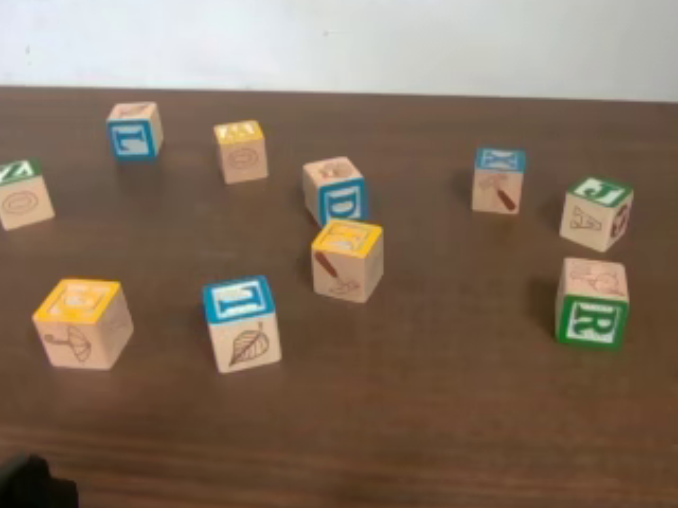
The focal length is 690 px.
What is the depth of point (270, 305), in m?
0.316
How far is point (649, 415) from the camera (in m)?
0.302
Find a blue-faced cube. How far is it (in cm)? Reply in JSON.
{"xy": [132, 121], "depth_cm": 48.9}
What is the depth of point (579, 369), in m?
0.325
